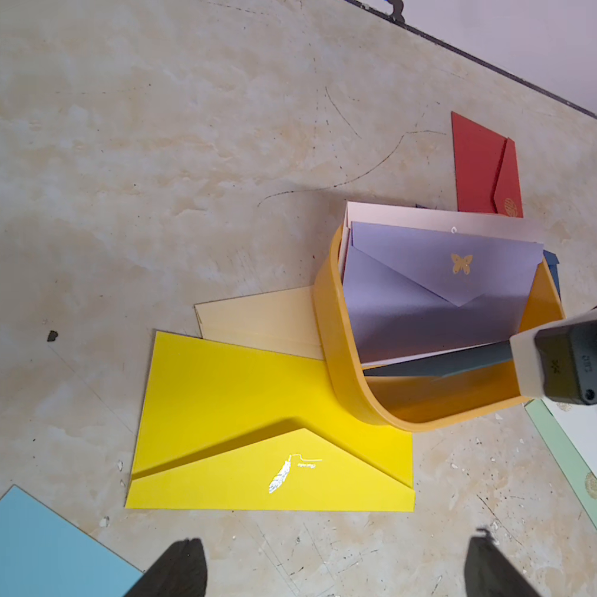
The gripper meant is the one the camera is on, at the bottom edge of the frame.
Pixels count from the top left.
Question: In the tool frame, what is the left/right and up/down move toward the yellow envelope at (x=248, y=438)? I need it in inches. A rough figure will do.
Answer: 2 in to the left and 4 in down

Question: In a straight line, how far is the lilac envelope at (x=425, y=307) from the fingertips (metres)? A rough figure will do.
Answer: 0.27 m

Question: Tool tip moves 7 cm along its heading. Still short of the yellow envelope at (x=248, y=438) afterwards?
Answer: yep

